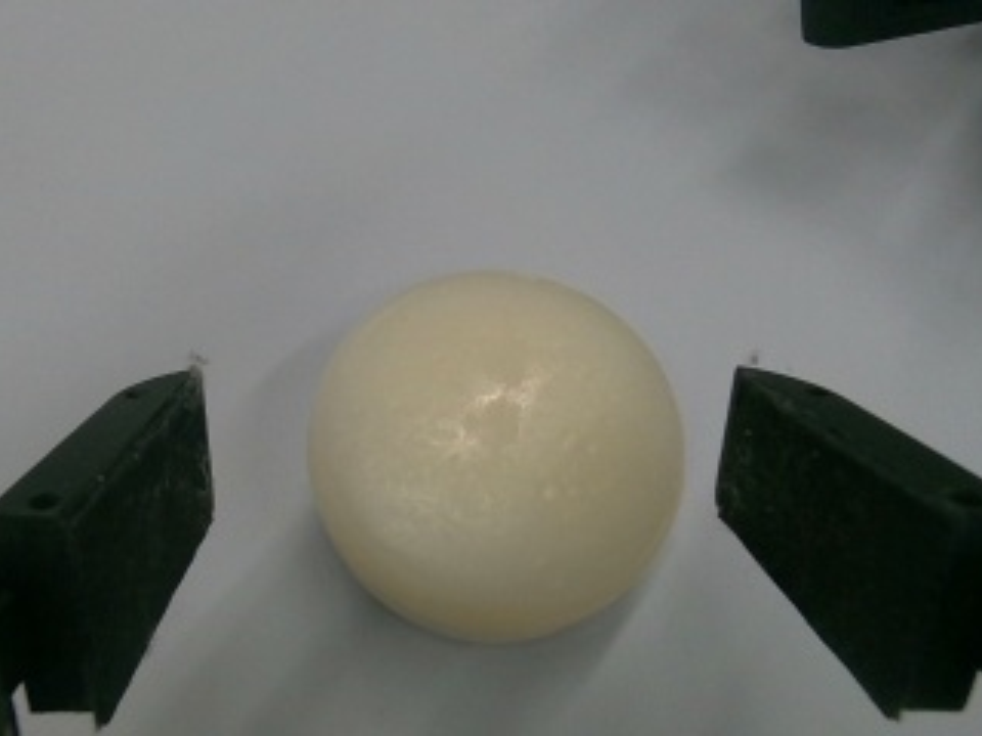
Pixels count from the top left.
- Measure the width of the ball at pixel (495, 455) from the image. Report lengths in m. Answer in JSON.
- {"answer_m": 0.065}
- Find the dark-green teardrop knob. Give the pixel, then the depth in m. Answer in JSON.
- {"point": null, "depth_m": null}
